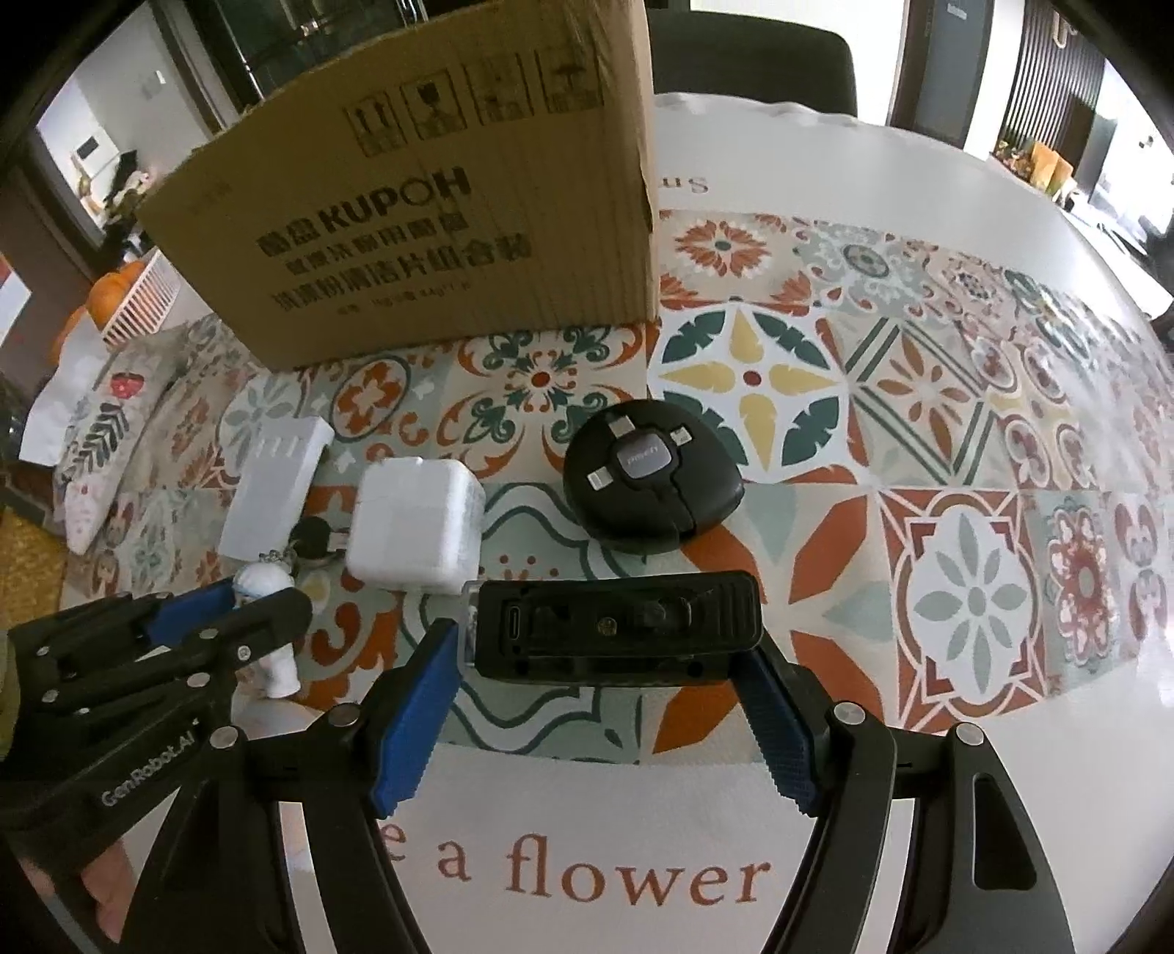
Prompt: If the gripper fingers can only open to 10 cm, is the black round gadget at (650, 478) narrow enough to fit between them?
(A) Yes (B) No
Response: A

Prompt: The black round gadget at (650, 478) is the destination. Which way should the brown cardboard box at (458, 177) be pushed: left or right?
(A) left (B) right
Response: B

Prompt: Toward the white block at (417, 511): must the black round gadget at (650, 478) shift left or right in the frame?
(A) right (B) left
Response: B

